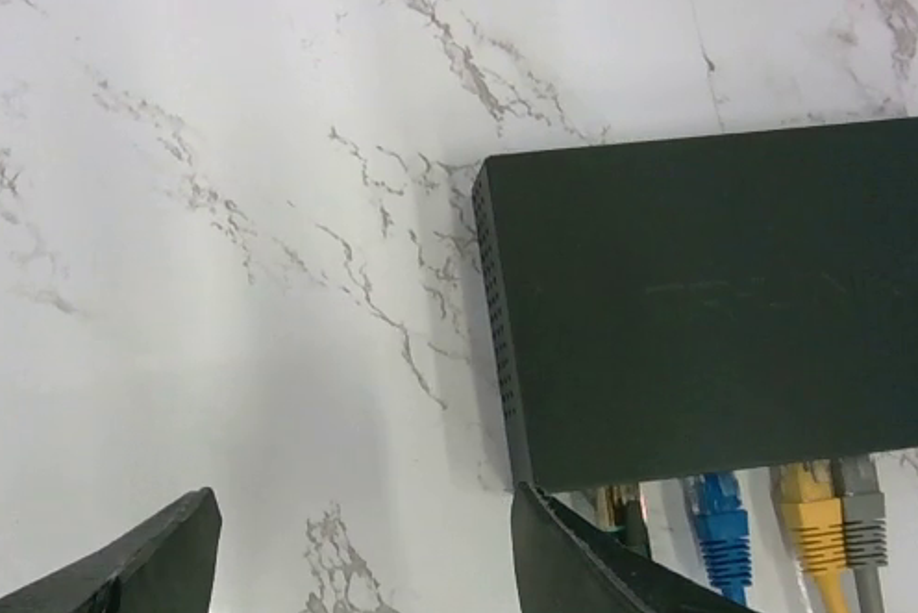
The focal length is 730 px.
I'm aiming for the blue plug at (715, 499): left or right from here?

Right, judging by the image.

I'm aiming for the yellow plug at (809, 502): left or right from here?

Right, judging by the image.

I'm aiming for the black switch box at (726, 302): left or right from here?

Right, judging by the image.

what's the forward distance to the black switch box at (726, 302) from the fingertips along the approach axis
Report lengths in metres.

0.078 metres from the fingertips.

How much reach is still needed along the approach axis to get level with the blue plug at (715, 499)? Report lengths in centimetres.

Looks like 3.7 centimetres.

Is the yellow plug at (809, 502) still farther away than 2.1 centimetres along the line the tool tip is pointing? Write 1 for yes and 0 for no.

1

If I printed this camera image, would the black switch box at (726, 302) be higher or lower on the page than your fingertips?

The black switch box at (726, 302) is higher in the camera image.

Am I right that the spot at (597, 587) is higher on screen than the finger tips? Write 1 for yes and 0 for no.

0.

